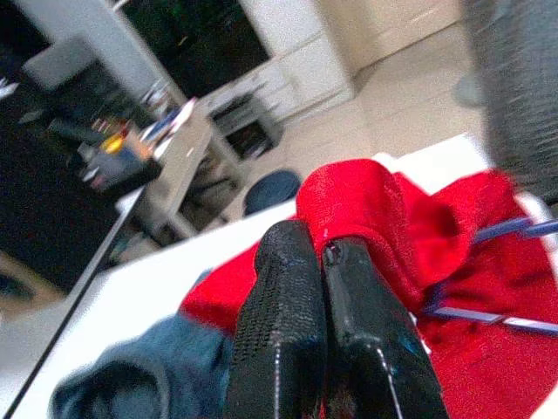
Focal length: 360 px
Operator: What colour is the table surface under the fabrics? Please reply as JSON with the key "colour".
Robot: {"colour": "white"}
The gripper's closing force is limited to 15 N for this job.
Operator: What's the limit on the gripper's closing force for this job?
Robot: 15 N
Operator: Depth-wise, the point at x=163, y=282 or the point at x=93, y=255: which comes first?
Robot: point at x=163, y=282
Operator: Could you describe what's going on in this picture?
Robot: A dark gripper is reaching over a white table, where a red cloth is bunched up at its tips and a blue-grey cloth lies nearby. Behind the table is a blurry room with a cluttered desk, pale cabinets and a beige tiled floor. The whole view is tilted.
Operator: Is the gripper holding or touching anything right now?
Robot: Yes, its fingers are on a bunched-up red cloth.
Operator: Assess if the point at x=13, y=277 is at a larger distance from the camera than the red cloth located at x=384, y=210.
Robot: yes
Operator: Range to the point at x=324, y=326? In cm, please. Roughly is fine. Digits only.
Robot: 6
